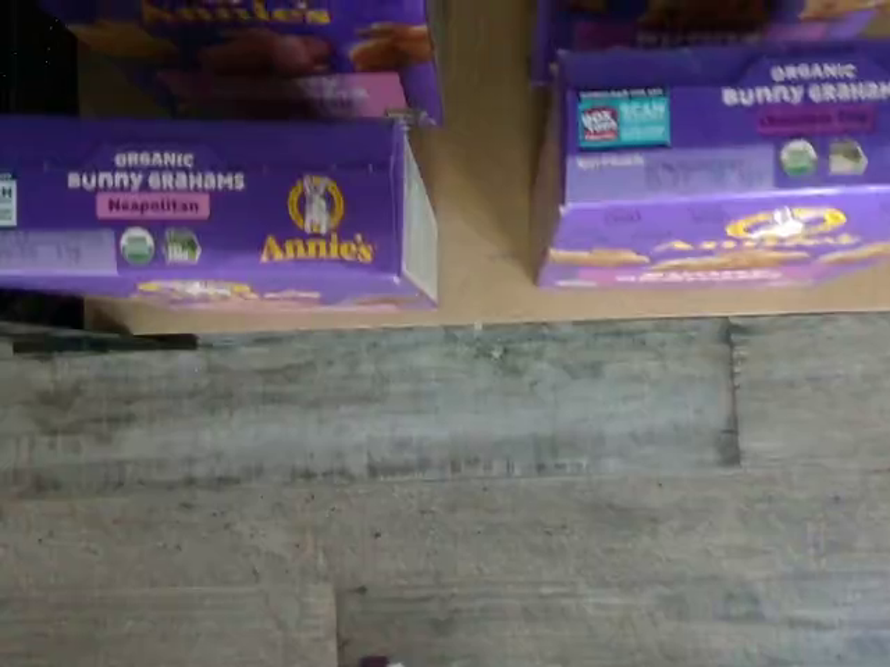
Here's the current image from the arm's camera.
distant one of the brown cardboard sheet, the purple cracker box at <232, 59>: brown cardboard sheet
